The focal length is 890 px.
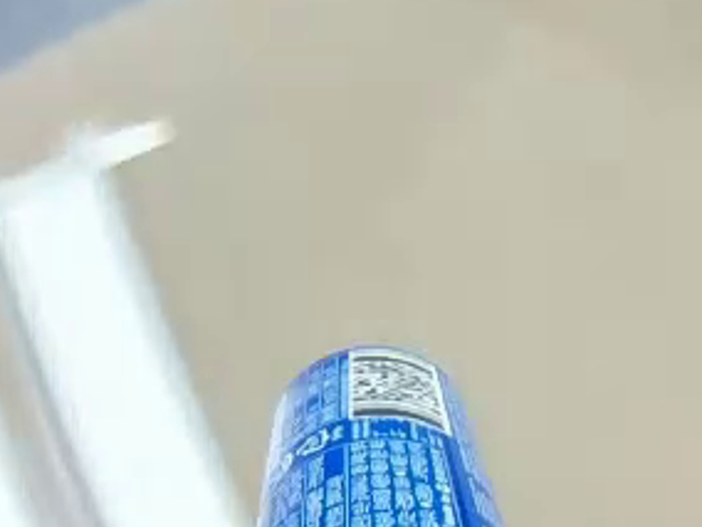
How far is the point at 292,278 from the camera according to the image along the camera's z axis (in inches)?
20.70

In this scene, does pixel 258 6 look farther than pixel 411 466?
Yes

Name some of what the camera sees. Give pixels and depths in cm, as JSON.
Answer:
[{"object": "blue can", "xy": [384, 518], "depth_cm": 13.9}]

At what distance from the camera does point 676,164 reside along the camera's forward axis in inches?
21.25

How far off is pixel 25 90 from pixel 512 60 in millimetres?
321

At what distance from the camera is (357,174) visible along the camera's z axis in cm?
54.3

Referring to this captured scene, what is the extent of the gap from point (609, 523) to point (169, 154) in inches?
13.64

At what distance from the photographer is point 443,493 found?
0.487ft

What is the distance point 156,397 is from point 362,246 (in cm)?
14.9

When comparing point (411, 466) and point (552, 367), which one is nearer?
point (411, 466)

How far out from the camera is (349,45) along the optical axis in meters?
0.569

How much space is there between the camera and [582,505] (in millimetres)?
483

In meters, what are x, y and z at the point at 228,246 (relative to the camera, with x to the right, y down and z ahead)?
(-0.073, -0.011, 0.532)

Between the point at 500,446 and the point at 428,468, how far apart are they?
0.354 meters

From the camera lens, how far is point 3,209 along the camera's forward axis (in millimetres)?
542

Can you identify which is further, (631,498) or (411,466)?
(631,498)

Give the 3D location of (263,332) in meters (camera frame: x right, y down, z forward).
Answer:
(-0.051, 0.040, 0.517)

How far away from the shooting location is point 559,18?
571mm
